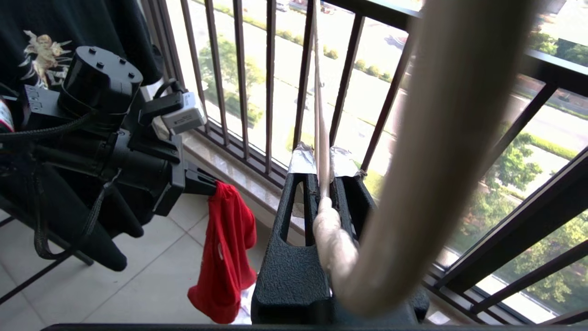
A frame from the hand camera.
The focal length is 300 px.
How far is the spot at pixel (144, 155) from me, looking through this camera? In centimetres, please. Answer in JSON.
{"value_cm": 32.1}
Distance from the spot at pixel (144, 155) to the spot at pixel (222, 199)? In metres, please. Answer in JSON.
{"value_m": 0.115}
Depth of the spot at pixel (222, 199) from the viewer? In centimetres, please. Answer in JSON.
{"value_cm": 39.5}
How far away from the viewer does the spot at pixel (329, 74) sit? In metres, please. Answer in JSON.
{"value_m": 0.832}
